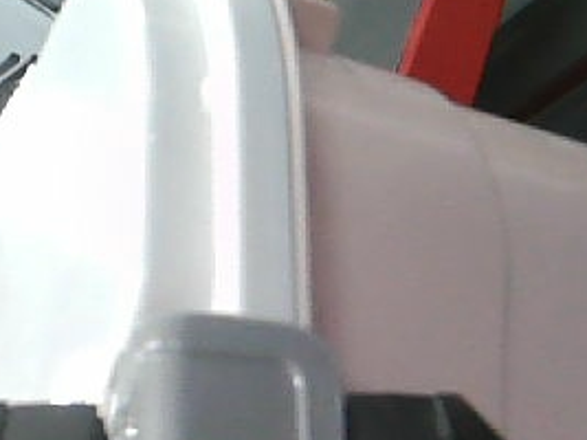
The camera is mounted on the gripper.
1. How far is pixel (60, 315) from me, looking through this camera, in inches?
about 7 inches
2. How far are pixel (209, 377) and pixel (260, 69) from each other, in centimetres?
about 7 centimetres
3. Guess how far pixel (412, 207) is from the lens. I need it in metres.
about 0.17 metres
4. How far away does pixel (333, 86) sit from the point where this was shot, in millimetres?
about 178 millimetres
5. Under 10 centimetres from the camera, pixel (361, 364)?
no
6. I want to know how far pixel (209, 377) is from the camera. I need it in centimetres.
about 10 centimetres
